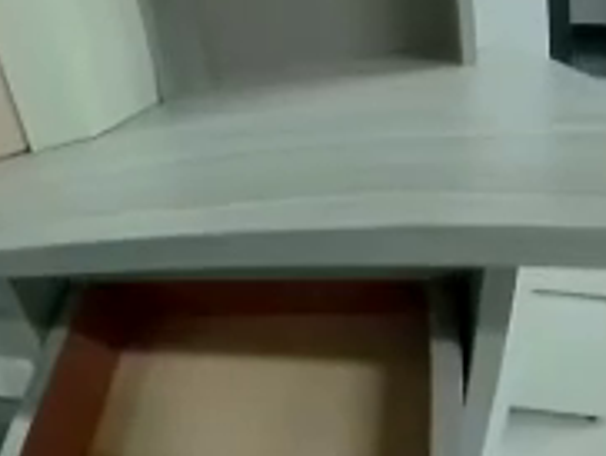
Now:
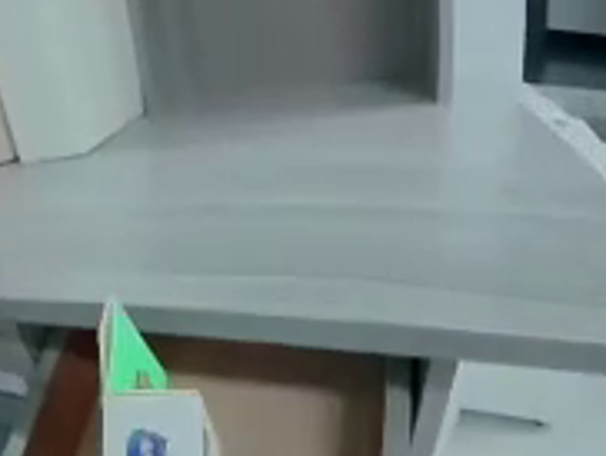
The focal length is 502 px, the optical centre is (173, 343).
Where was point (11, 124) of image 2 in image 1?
[21, 111]
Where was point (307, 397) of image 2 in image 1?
[345, 372]
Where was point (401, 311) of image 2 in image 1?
[447, 214]
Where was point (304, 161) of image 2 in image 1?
[326, 114]
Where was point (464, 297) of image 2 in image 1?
[515, 199]
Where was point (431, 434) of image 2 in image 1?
[487, 387]
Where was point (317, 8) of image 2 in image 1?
out of view
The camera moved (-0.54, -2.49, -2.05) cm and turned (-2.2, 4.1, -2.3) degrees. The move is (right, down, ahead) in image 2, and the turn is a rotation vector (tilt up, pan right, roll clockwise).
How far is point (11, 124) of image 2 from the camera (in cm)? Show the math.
Match in image 1: (21, 111)
Lens distortion: too large to triangulate
Estimated depth ~ 35.3 cm
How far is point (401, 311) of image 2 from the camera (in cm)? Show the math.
Match in image 1: (447, 214)
Lens distortion: too large to triangulate
Estimated depth ~ 13.9 cm
